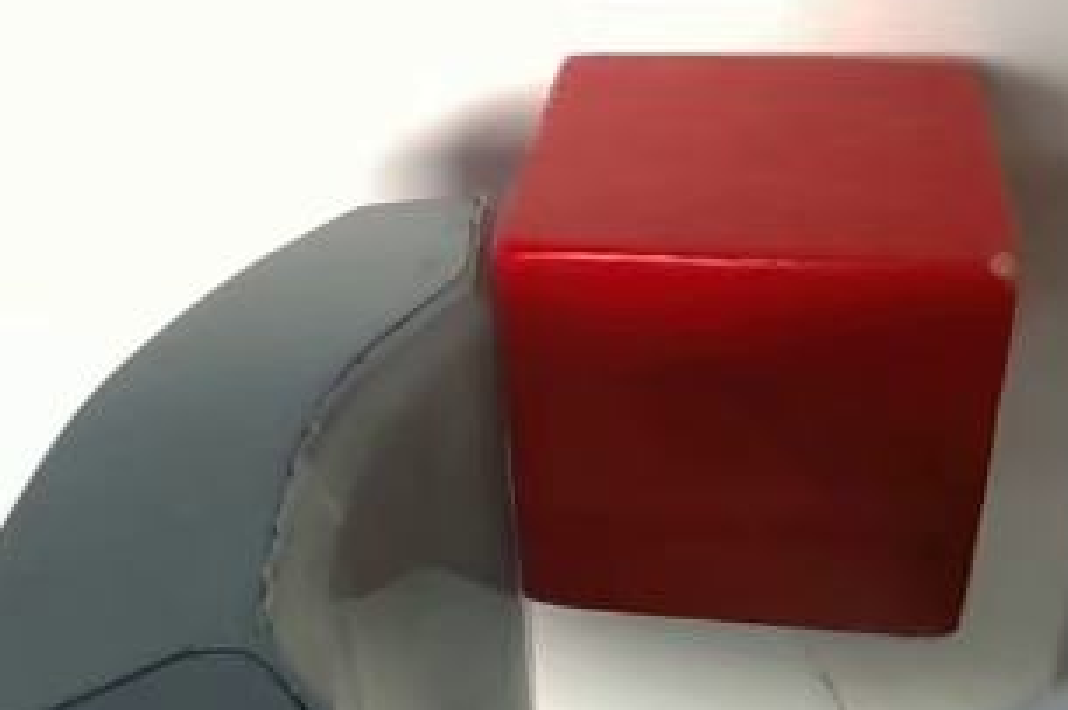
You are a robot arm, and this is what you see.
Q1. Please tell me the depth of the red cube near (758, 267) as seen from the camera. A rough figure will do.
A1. 10 centimeters

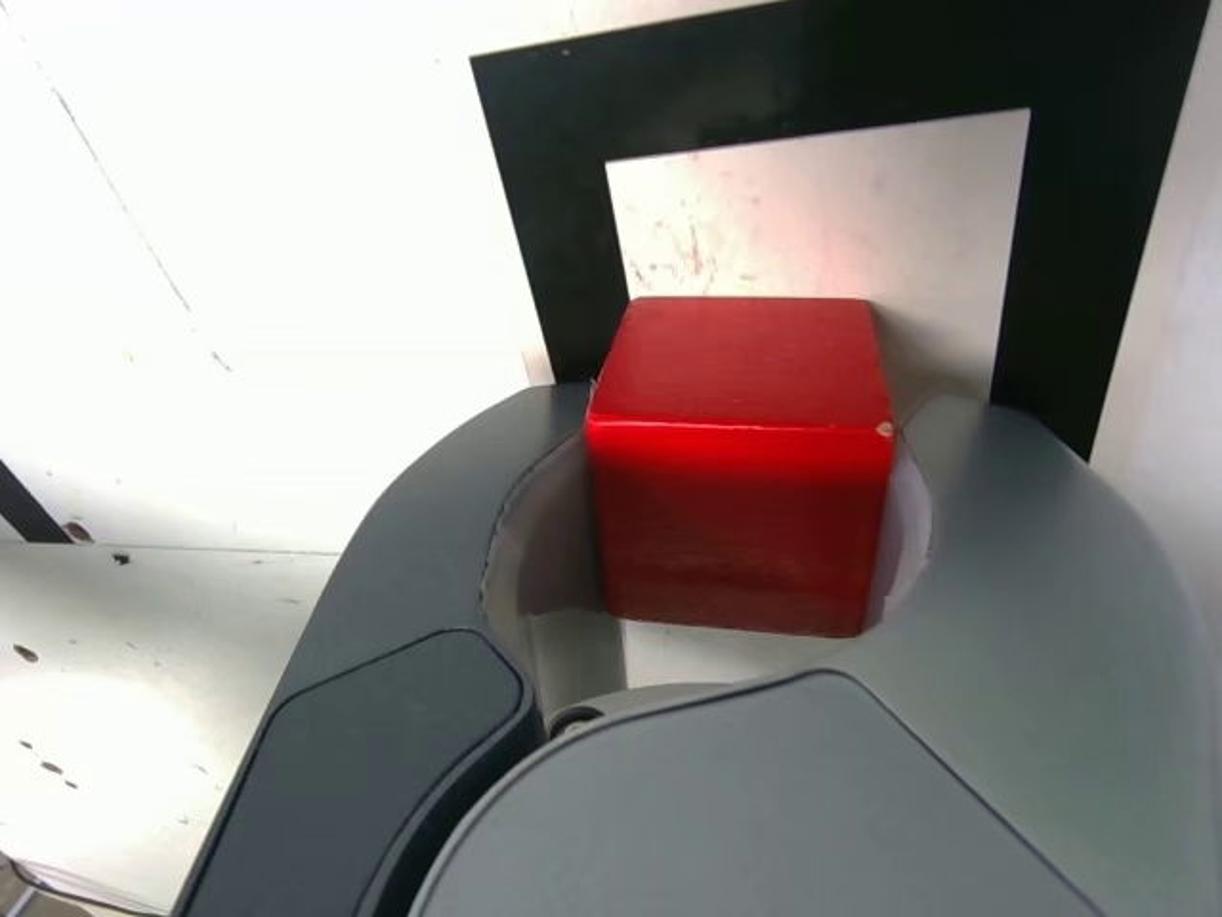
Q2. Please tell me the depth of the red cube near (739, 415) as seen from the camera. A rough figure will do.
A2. 10 centimeters

